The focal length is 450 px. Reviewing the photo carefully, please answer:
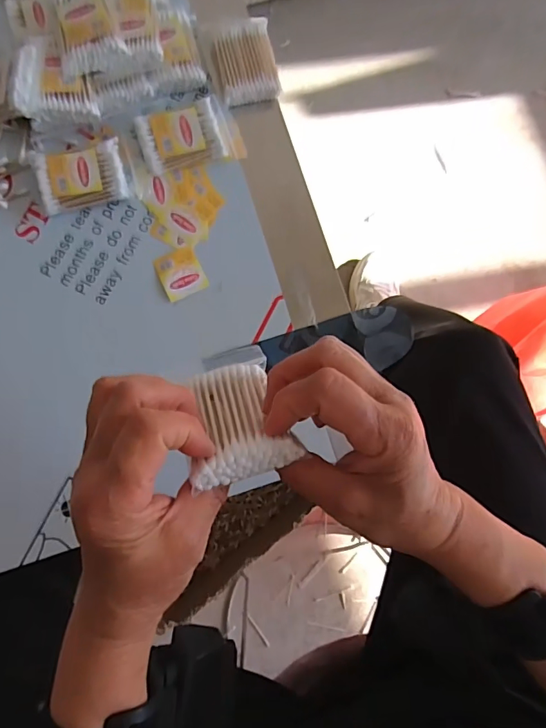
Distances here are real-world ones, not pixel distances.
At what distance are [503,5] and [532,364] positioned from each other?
0.926 m

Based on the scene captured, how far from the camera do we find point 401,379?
45.4cm

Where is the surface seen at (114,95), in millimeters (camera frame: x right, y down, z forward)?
(-147, -250, 422)

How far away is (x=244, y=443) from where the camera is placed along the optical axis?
0.754 feet

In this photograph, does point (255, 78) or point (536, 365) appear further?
point (536, 365)

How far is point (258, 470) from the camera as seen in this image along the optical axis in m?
0.233

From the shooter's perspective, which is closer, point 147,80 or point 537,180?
point 147,80

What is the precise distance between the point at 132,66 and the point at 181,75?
0.045 metres

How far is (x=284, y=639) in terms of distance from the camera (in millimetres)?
809

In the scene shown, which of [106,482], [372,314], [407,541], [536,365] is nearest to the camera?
[106,482]

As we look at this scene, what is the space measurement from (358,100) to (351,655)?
0.988 meters

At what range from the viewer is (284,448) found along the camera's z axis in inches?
9.03

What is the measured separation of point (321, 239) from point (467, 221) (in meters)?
0.623

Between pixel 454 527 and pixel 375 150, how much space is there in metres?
0.901

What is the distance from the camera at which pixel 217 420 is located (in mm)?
247

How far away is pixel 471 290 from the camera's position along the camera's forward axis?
928mm

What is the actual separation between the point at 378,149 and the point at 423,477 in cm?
90.6

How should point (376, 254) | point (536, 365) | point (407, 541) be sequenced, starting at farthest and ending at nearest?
point (376, 254) → point (536, 365) → point (407, 541)

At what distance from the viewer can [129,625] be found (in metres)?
0.219

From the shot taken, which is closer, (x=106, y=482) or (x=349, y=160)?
(x=106, y=482)

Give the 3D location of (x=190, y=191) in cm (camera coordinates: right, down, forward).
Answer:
(-7.9, -16.5, 43.4)

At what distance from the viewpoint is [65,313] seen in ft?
1.368

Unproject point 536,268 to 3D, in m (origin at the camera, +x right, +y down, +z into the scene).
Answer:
(0.531, -0.193, 0.919)
